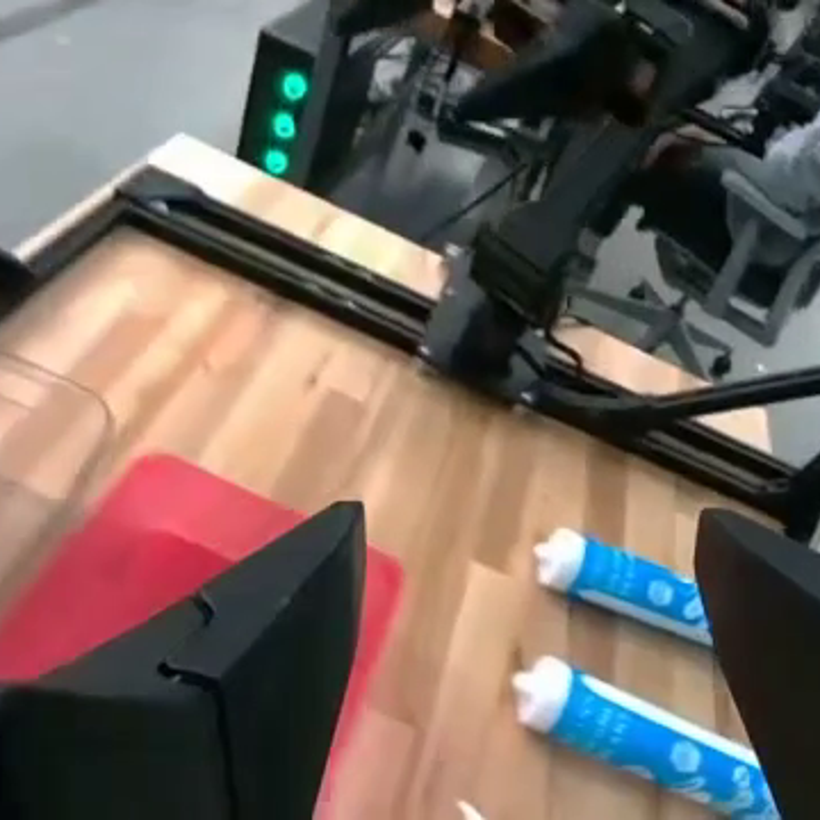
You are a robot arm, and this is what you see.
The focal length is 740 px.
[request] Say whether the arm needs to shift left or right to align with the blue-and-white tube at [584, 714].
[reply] right
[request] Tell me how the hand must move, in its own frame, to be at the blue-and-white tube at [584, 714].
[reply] right by 57 mm; down by 297 mm; forward by 295 mm
